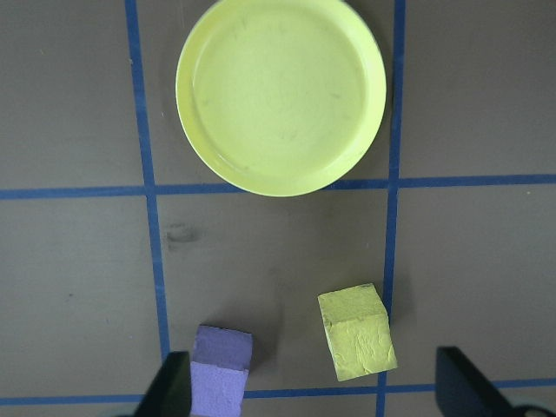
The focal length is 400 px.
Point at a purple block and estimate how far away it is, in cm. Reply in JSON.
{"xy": [221, 360], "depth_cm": 38.0}
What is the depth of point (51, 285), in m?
0.415
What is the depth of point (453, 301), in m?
0.435
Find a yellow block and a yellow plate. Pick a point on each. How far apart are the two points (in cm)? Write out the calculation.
Yellow block: at (354, 312), depth ≈ 38.3 cm
Yellow plate: at (281, 80), depth ≈ 37.0 cm
Gap in the image plane ≈ 22.8 cm
Depth gap = 38.3 − 37.0 = 1.3 cm
Total distance = √(gap in the image plane² + depth gap²) = √(22.8² + 1.3²) = 22.8 cm
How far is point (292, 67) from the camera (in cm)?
36.8
